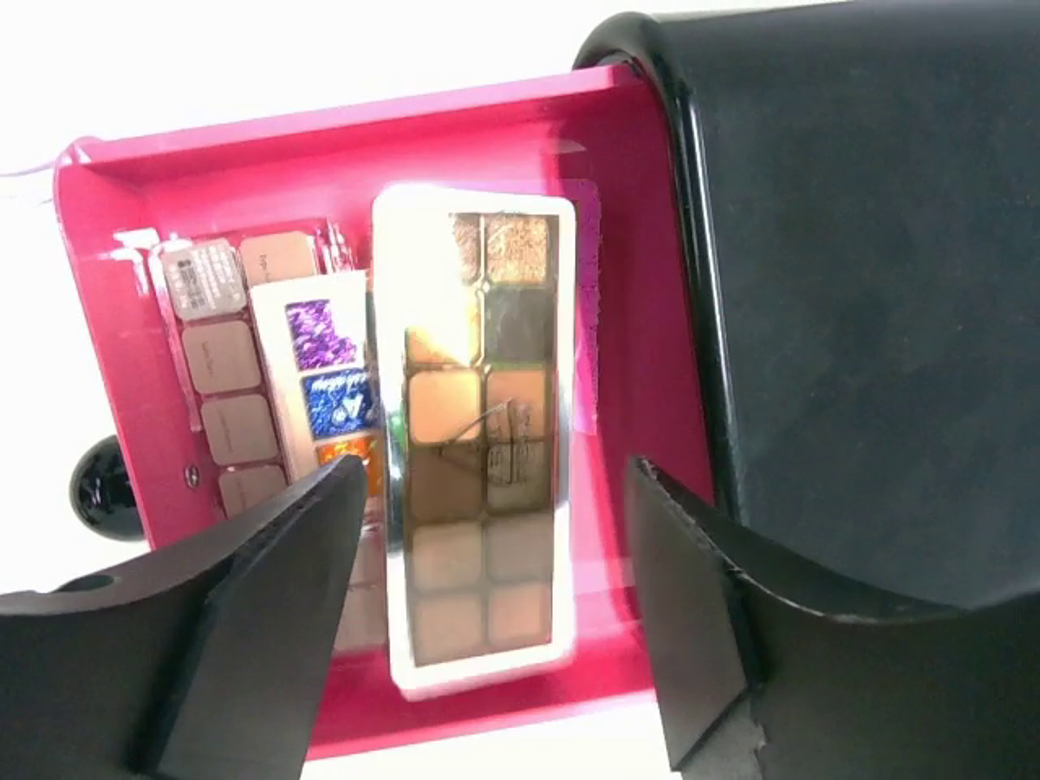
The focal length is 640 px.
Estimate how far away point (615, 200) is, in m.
0.177
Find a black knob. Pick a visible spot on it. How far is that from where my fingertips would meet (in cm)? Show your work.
Where the fingertips would meet: pixel (493, 470), depth ~ 14.9 cm
Black knob: pixel (103, 499), depth ~ 16.6 cm
Forward = object depth - fingertip depth = 16.6 - 14.9 = 1.7 cm
Right of the fingertips ~ -10.4 cm
Down from the fingertips ~ 1.0 cm
Straight-line distance = sqrt(forward**2 + right**2 + down**2) = sqrt(1.7**2 + (-10.4)**2 + 1.0**2) = 10.6 cm
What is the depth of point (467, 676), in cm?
18.5
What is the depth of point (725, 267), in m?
0.140
